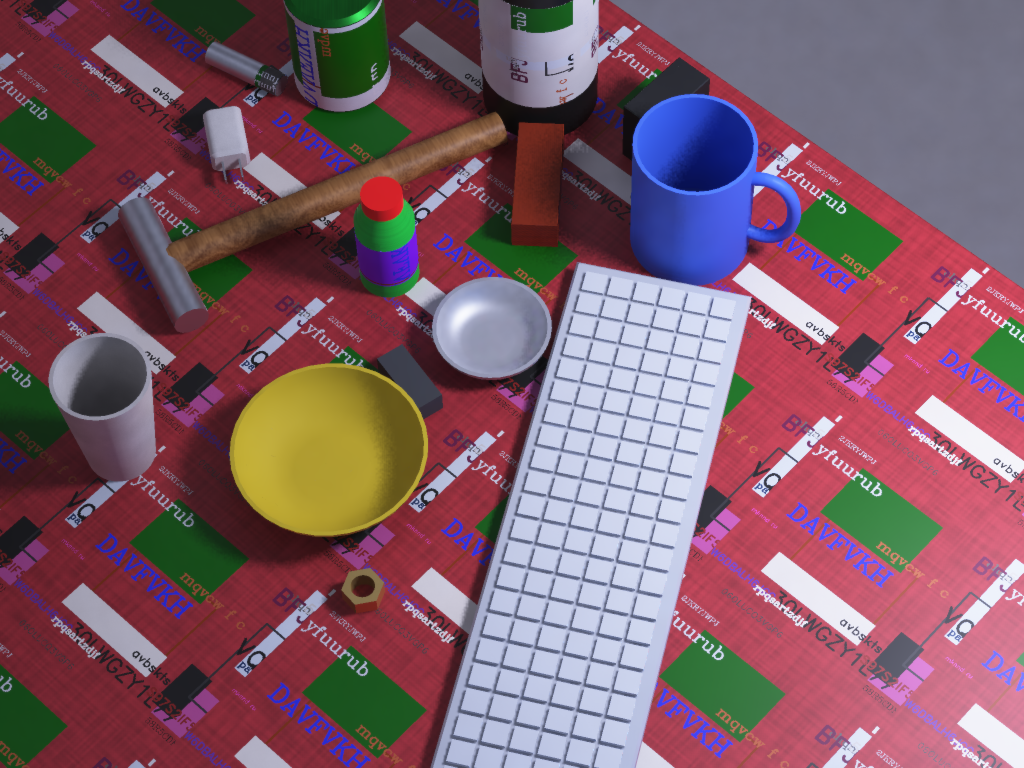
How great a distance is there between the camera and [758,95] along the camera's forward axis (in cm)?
309.9

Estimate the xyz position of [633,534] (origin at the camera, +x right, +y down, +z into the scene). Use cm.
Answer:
(8.3, 10.3, 186.3)

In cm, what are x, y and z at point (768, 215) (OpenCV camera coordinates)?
(19.1, -12.5, 201.9)

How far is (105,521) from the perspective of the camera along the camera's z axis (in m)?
1.90

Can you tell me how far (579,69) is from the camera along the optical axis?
2.00 metres

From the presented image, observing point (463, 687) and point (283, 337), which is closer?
point (463, 687)

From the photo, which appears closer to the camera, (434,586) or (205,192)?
(434,586)

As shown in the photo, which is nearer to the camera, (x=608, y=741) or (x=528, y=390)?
(x=608, y=741)

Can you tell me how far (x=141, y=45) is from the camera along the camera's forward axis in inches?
83.27

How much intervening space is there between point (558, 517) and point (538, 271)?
0.22m

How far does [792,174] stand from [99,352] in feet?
1.77

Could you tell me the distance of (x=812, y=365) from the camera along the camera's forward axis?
1.95m

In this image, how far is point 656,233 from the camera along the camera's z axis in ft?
6.38

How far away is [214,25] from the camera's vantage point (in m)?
2.12

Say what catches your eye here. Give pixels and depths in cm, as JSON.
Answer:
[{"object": "keyboard", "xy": [596, 527], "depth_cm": 187.0}, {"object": "plug", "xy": [226, 139], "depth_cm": 203.7}]

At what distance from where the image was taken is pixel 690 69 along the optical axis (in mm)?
2016

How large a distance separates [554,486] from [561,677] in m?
0.15

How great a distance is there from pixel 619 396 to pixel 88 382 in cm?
37.2
